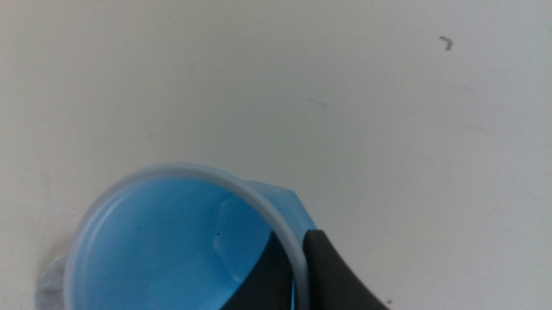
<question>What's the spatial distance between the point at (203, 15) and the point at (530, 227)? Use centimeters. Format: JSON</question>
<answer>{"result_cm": 29.6}</answer>
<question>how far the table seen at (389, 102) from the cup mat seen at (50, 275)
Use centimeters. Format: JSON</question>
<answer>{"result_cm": 30.9}</answer>
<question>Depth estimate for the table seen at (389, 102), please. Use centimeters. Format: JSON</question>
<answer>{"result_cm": 30.0}</answer>
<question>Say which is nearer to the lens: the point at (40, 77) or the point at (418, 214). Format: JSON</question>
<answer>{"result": "point at (418, 214)"}</answer>
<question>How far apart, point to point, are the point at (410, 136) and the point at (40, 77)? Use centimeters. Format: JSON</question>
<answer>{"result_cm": 31.9}</answer>
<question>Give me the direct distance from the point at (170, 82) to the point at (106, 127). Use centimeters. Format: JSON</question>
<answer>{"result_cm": 6.7}</answer>
